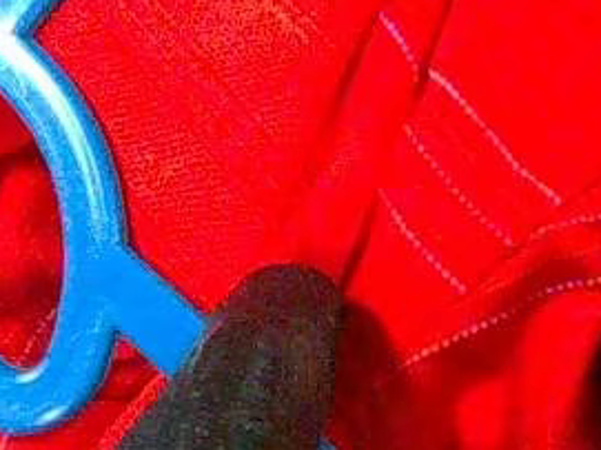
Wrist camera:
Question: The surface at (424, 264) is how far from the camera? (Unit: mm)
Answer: 106 millimetres.

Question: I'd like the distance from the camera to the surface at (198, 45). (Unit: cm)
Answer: 11.1 centimetres.

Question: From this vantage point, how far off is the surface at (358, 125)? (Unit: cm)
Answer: 11.0 centimetres.

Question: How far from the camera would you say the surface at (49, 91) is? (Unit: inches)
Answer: 4.6 inches.

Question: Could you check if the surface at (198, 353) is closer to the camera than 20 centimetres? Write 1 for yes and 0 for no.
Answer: 1

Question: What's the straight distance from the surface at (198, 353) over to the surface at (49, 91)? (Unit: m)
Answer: 0.049 metres.

